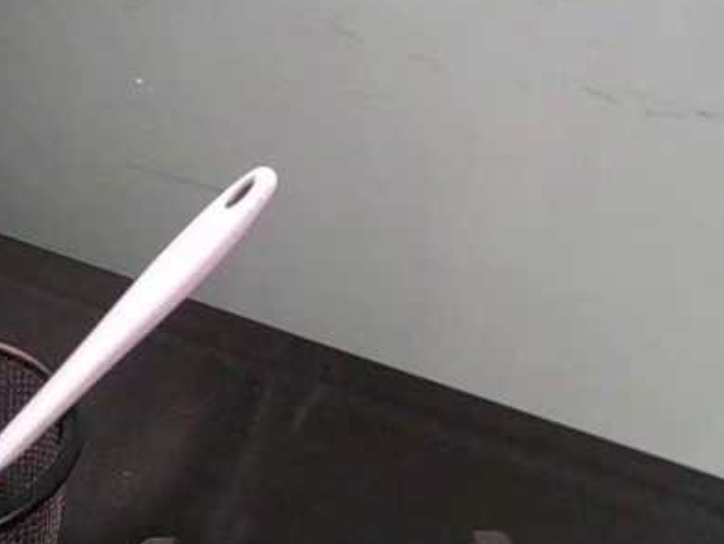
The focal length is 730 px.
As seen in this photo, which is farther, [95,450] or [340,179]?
[340,179]

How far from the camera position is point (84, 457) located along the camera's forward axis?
32.8cm

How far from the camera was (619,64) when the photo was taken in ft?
2.15

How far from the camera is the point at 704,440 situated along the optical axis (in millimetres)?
792

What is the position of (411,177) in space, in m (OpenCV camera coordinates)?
(0.046, -0.092, 0.726)

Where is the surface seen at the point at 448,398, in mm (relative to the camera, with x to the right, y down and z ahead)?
(49, 74, 432)

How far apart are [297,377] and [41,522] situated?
0.767 feet

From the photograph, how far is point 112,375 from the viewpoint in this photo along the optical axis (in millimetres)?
377

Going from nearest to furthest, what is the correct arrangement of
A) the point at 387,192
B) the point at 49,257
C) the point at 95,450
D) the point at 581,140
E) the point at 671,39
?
the point at 95,450 < the point at 49,257 < the point at 671,39 < the point at 581,140 < the point at 387,192

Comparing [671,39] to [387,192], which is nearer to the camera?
[671,39]

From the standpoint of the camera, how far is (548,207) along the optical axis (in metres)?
0.71

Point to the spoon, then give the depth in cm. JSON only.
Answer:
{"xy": [99, 342], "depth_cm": 19.9}

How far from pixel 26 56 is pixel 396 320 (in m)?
0.48

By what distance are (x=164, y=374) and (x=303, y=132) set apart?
39.2 centimetres

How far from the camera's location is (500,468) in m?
0.39

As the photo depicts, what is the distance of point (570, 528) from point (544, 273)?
0.40 metres

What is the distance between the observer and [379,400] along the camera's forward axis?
41.5 cm

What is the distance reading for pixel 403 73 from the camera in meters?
0.69
